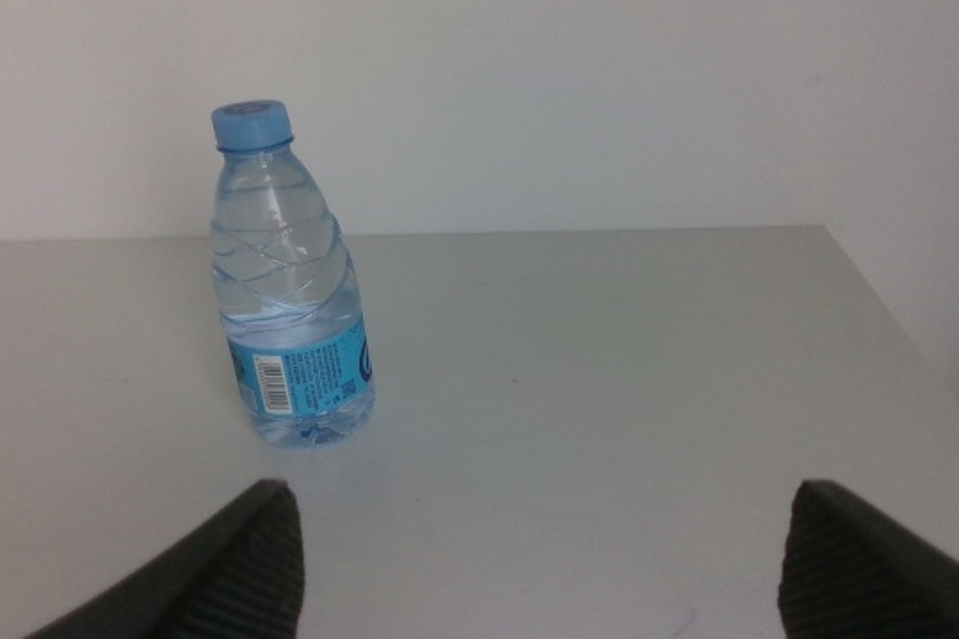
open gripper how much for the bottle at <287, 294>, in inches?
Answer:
About 2.5 inches.
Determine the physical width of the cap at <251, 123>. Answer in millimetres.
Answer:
About 31 millimetres.
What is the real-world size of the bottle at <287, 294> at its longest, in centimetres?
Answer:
About 16.8 centimetres.
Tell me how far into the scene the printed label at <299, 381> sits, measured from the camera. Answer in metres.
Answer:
About 0.385 metres.
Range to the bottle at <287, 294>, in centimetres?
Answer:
About 36.6 centimetres.
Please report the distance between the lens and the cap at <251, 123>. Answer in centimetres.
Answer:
About 33.3 centimetres.
